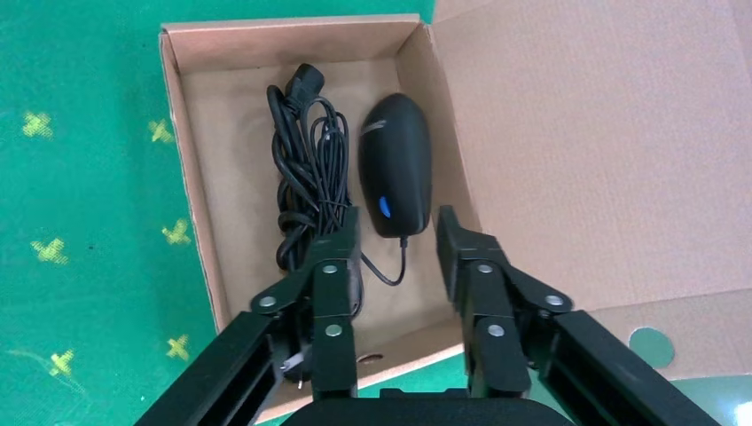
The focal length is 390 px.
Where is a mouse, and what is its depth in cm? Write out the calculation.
Location: (395, 138)
Endpoints: (395, 93), (395, 237)
Apparent size = 237 − 93 = 144 px
True size ≈ 10.3 cm
Distance = focal length × true size / apparent size = 390 × 10.3 / 144 = 27.9 cm
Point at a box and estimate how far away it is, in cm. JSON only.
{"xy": [583, 98], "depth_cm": 23.8}
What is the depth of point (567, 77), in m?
0.239
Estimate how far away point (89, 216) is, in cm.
23.5
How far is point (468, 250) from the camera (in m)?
0.115
